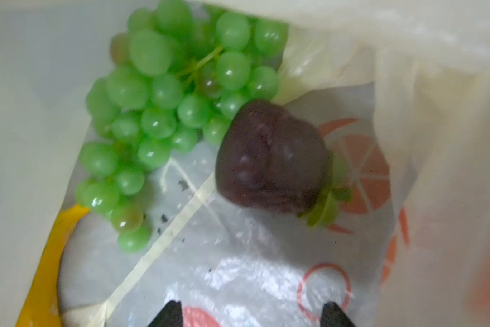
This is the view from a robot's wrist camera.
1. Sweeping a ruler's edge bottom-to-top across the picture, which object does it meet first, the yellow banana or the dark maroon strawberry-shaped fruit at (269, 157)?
the yellow banana
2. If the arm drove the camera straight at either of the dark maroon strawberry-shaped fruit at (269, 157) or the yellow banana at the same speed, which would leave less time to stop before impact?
the dark maroon strawberry-shaped fruit
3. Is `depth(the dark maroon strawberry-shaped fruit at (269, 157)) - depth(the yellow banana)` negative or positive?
negative
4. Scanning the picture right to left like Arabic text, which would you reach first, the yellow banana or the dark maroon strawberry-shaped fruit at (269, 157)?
the dark maroon strawberry-shaped fruit
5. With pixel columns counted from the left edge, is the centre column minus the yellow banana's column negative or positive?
positive
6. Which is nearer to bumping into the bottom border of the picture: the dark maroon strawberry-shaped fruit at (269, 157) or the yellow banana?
the yellow banana
